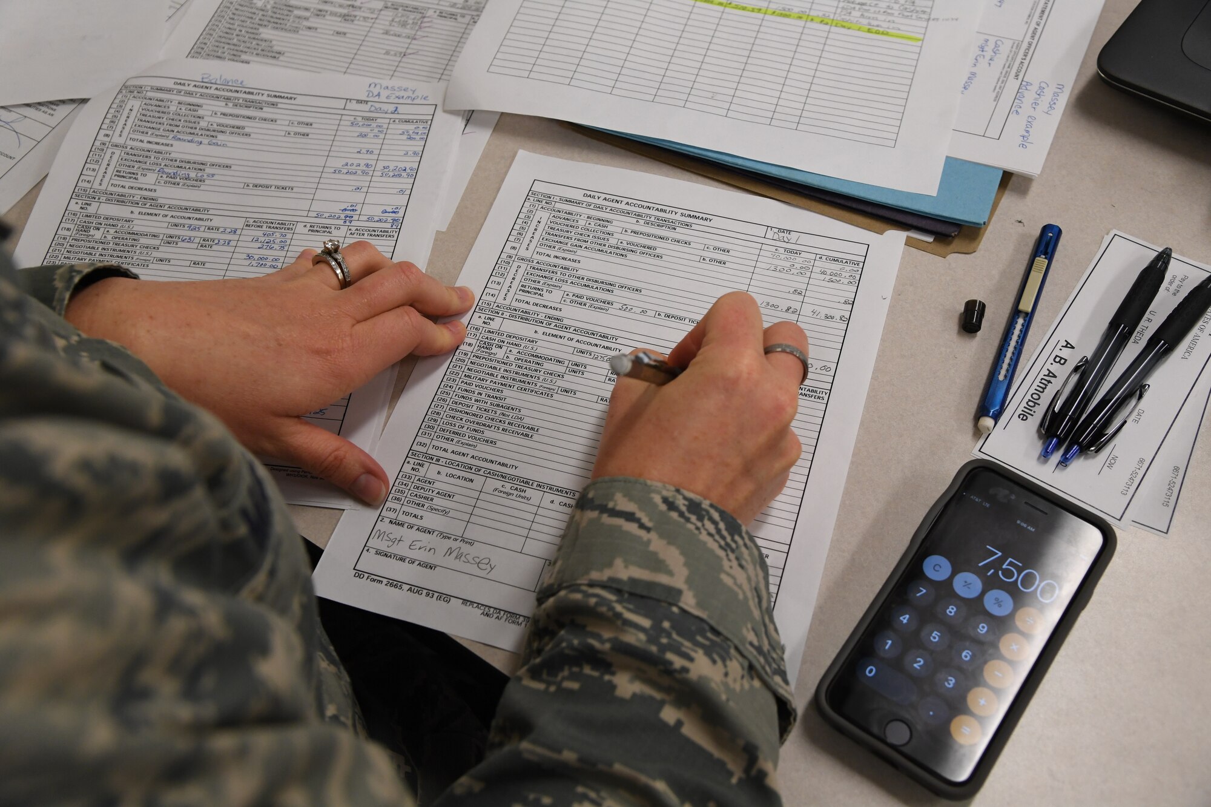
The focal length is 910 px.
From this photo, how wide is the black phone case?
0.079 m

How far should the jaws open to grab the black ballpoint pen at (1102, 356)?
0.011 m

how big is the black ballpoint pen at (1102, 356) lengthwise
0.122 m

What does the blue pen at (1017, 329) measure across?
0.013 m

Check the length of the smartphone.
0.138 m

Would the smartphone make it through a 0.04 m-wide passage? (Y/N)
N

What depth does the camera see the blue folder at?
0.509 m

What's the straight distance from the black ballpoint pen at (1102, 356) over to the paper form at (557, 385)?
0.278 m

